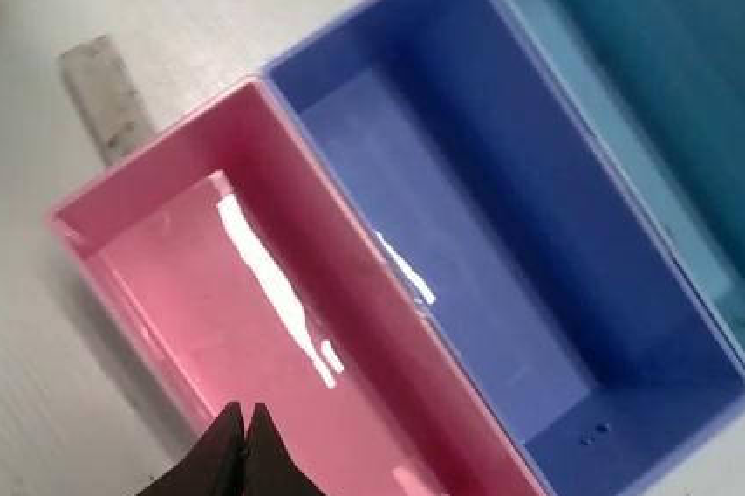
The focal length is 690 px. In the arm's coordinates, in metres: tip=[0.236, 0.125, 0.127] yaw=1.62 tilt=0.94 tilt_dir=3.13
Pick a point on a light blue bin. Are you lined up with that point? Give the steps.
Light blue bin: at (693, 107)
Going straight down, the gripper lands at: (234, 400)
Offset right in the picture ≈ 0.171 m
Offset up in the picture ≈ 0.112 m
Picture right, in the arm's axes = (cos(yaw), sin(yaw)) = (cos(1.62), sin(1.62)) = (-0.049, 0.999)
Picture up, in the arm's axes = (-sin(yaw), cos(yaw)) = (-0.999, -0.049)
Move = offset right · picture right + offset up · picture up = 0.171 · (-0.049, 0.999) + 0.112 · (-0.999, -0.049) = (-0.120, 0.165) m
New position = tip + move = (0.236, 0.125) + (-0.120, 0.165) = (0.116, 0.290) m
Length of the move = √((-0.120)² + 0.165²) = 0.204 m
Lined up (within 0.02 m)? 0.204 ≥ 0.02, so no
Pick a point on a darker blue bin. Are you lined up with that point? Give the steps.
Darker blue bin: at (484, 247)
Going straight down, the gripper lands at: (234, 400)
Offset right in the picture ≈ 0.098 m
Offset up in the picture ≈ 0.061 m
Picture right, in the arm's axes = (cos(yaw), sin(yaw)) = (cos(1.62), sin(1.62)) = (-0.049, 0.999)
Picture up, in the arm's axes = (-sin(yaw), cos(yaw)) = (-0.999, -0.049)
Move = offset right · picture right + offset up · picture up = 0.098 · (-0.049, 0.999) + 0.061 · (-0.999, -0.049) = (-0.066, 0.095) m
New position = tip + move = (0.236, 0.125) + (-0.066, 0.095) = (0.170, 0.220) m
Length of the move = √((-0.066)² + 0.095²) = 0.116 m
Lined up (within 0.02 m)? 0.116 ≥ 0.02, so no
